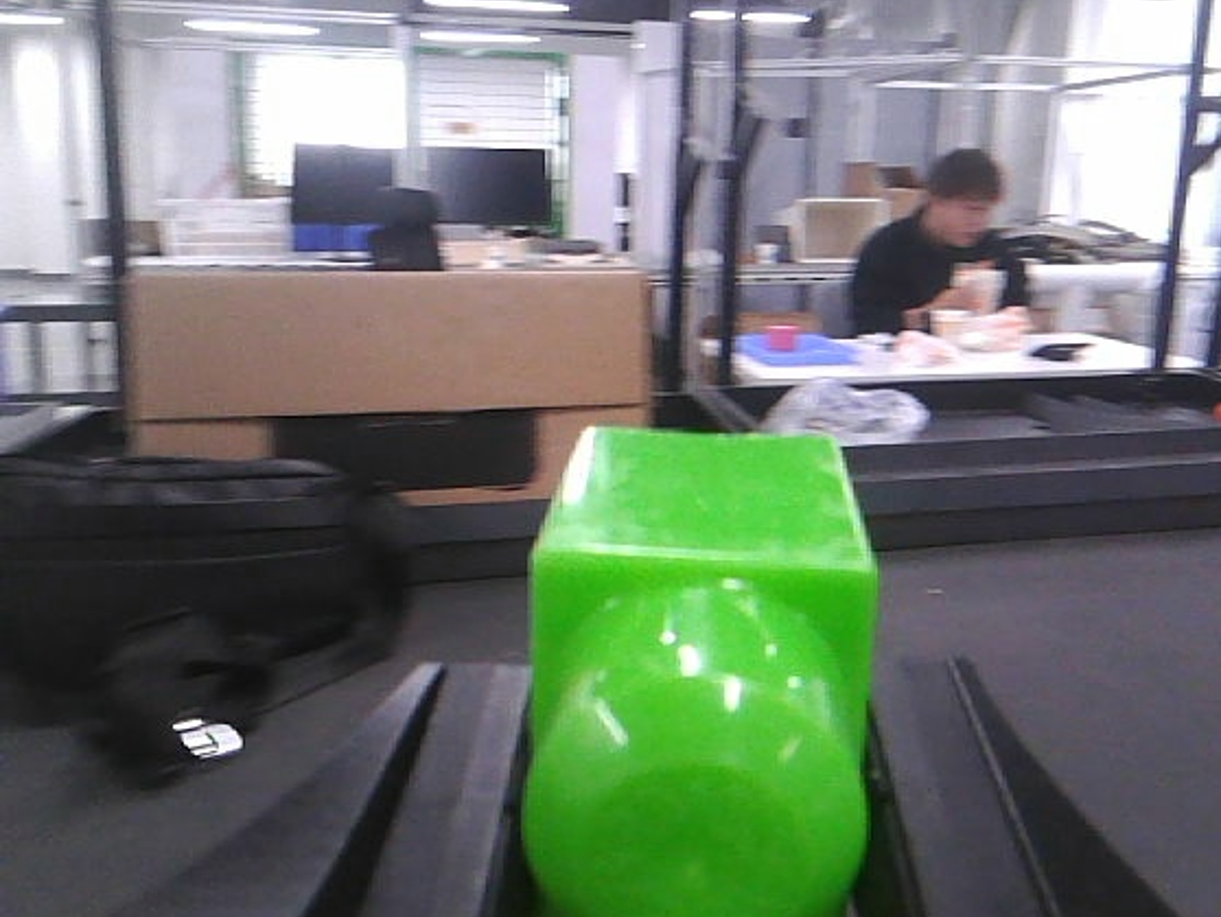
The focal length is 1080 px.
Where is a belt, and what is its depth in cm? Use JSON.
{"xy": [1182, 668], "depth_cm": 83.5}
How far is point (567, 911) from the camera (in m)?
0.090
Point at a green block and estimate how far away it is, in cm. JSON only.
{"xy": [701, 668], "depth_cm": 8.8}
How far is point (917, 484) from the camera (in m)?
1.039
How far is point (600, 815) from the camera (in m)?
0.086
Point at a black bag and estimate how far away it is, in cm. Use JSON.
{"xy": [189, 583], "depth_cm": 77.3}
